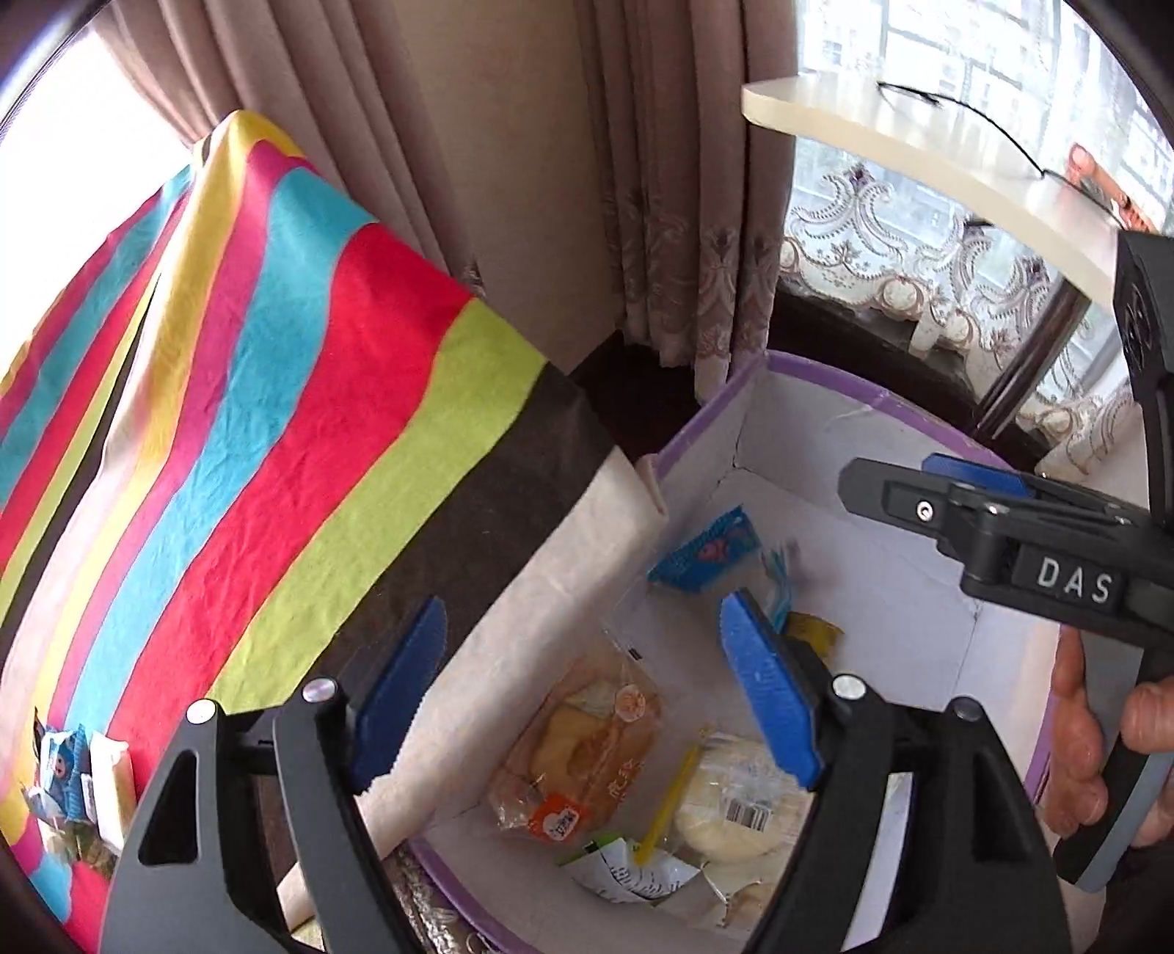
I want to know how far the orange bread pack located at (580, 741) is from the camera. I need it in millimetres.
195 millimetres

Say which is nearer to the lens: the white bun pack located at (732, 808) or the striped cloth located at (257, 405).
the white bun pack

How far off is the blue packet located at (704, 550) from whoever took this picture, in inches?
10.3 inches

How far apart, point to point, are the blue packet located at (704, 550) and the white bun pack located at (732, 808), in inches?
5.9 inches

